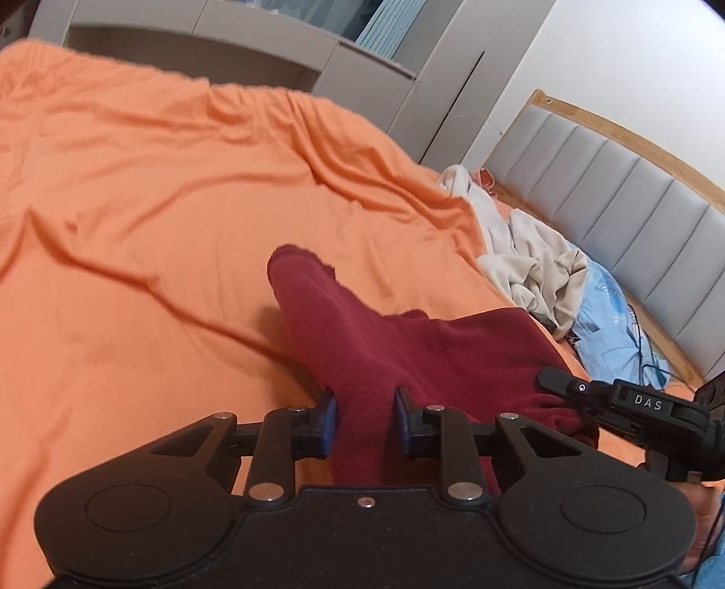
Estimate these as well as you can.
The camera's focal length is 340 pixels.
Q: whats closer to the camera the point at (471, 282) or the point at (163, 320)
A: The point at (163, 320)
Q: what is the distance from camera to the point at (310, 221) minus the distance to the point at (283, 547)
A: 17.7 inches
Q: Checking: how far is the point at (395, 141) from my camera right now?
A: 66.4 inches
Q: Tell me how far it is between the point at (434, 161) and the point at (471, 282).
A: 62.4 inches
Q: The point at (434, 161) farther than the point at (445, 28) by?
A: 22.2 inches
